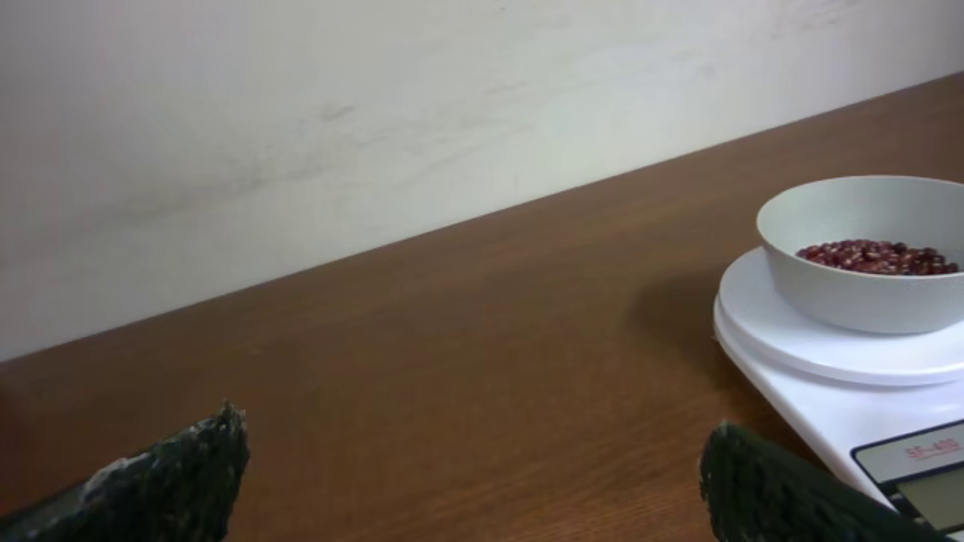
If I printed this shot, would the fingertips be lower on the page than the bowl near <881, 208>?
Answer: Yes.
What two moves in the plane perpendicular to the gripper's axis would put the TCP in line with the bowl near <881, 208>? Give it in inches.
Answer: The in-plane displacement from the gripper axis to the bowl near <881, 208> amounts to 10 in right and 1 in down.
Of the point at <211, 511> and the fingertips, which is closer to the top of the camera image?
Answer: The fingertips are nearer the top of the camera image than the point at <211, 511>.
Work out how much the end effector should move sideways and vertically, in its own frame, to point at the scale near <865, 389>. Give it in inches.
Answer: Move the gripper 8 in right and 4 in down.
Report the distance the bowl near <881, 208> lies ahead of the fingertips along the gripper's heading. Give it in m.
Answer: The bowl near <881, 208>: 0.23 m.
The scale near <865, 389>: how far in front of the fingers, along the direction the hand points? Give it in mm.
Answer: About 130 mm.
